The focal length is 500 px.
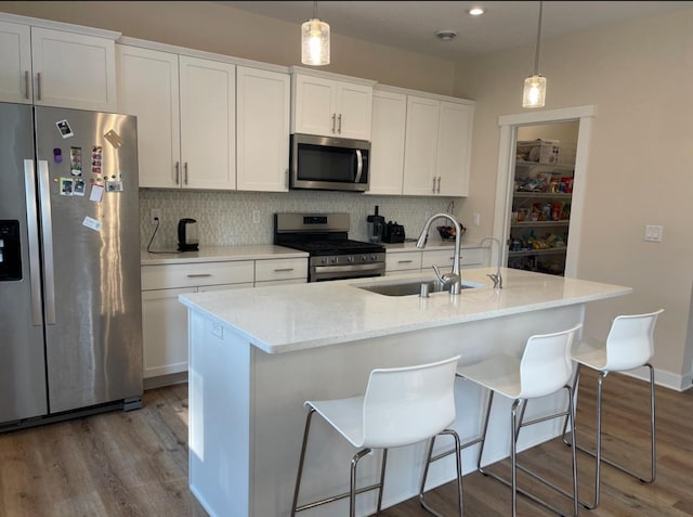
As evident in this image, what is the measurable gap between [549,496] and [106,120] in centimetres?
287

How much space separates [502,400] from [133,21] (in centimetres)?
338

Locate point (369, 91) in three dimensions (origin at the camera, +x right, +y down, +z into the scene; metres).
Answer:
(0.19, -1.39, 4.17)

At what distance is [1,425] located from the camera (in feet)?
8.60

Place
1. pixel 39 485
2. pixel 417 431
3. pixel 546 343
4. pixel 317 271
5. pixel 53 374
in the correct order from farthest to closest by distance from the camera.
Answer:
pixel 317 271 > pixel 53 374 > pixel 39 485 > pixel 546 343 > pixel 417 431

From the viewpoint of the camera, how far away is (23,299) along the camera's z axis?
2.56 meters

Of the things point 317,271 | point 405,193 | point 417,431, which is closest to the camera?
point 417,431

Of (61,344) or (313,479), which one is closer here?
(313,479)

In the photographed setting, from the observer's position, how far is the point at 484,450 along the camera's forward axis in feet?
8.09

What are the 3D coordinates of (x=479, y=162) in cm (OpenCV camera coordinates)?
(130, -95, 490)

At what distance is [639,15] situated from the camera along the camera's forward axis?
3414 mm

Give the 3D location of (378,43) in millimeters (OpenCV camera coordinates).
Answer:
(292, -1961, 4566)

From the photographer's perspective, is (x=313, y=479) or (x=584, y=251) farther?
(x=584, y=251)

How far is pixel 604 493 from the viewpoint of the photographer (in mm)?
2281

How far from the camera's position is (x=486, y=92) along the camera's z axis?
4.79 m

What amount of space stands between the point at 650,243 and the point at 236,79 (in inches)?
127

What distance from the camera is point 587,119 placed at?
157 inches

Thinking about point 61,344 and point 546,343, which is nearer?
point 546,343

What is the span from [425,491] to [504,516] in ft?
1.12

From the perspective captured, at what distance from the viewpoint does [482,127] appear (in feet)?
15.9

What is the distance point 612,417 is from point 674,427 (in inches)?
13.0

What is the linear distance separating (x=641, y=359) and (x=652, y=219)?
1.82 m

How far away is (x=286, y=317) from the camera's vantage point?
1.77 m
